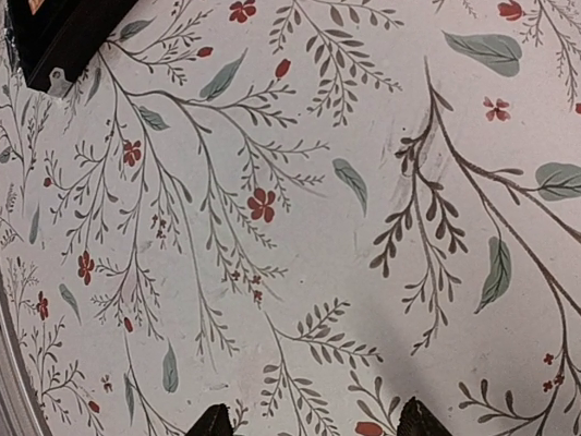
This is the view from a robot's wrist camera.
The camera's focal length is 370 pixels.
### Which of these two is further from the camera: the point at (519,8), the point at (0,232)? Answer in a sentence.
Of the point at (519,8) and the point at (0,232), the camera is farther from the point at (0,232).

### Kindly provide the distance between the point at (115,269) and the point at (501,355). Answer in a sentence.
The distance of the point at (115,269) from the point at (501,355) is about 18.9 cm.

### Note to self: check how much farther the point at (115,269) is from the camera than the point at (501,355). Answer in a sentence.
The point at (115,269) is farther from the camera than the point at (501,355) by 7.4 cm.

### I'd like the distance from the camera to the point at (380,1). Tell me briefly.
The point at (380,1) is at a depth of 14.4 cm.

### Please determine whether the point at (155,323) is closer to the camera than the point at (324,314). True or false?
False.

